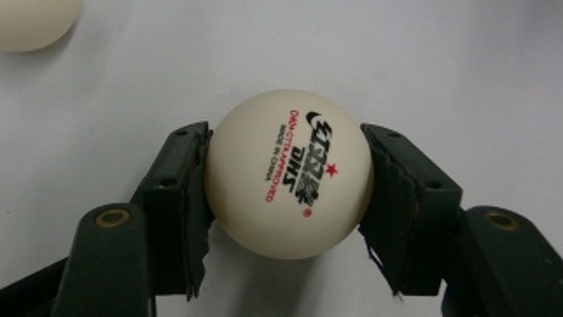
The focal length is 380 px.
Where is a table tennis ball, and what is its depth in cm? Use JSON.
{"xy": [287, 169], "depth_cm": 6.4}
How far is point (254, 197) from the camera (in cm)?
6.5
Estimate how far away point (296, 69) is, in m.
0.13
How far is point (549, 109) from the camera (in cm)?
13.8
